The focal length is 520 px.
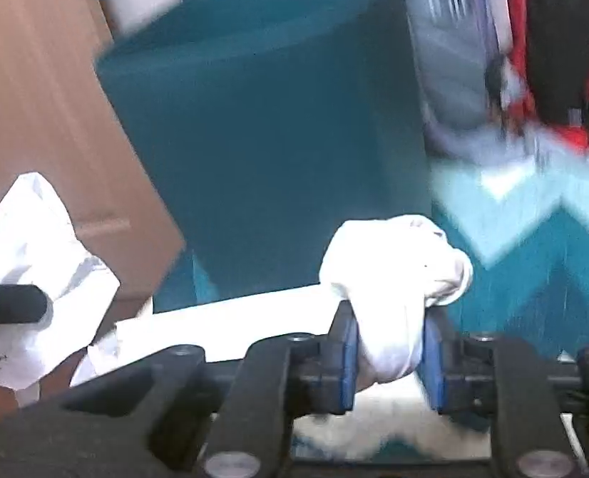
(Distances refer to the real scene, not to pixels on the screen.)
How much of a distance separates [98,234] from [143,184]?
7.92 inches

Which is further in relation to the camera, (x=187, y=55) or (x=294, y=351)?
(x=187, y=55)

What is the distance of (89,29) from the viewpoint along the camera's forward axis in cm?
79.5

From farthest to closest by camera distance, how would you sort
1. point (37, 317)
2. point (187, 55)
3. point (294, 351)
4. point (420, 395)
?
1. point (420, 395)
2. point (187, 55)
3. point (37, 317)
4. point (294, 351)

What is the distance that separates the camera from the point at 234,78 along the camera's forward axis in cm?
30.6

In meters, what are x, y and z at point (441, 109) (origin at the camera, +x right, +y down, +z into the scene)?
(0.172, -0.153, 0.599)

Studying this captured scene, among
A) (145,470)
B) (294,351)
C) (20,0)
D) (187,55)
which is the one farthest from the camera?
(20,0)

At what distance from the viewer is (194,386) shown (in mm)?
88

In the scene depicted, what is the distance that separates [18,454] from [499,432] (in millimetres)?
63

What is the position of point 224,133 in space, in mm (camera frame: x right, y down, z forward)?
(-47, -68, 342)

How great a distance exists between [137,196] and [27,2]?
42.9 cm

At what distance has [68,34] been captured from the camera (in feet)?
2.634

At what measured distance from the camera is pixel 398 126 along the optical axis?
14.95 inches

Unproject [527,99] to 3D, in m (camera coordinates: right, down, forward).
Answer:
(0.273, -0.164, 0.570)

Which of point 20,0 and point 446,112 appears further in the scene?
point 20,0

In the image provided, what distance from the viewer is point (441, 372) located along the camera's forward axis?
0.094 meters

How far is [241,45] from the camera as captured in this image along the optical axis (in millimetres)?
289

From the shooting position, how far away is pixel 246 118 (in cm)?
32.7

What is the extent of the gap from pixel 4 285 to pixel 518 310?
400 mm

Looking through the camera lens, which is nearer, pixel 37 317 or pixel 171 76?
pixel 37 317

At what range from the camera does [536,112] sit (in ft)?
1.902

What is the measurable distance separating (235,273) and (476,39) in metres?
0.363

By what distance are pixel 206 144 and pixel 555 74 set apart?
0.430m
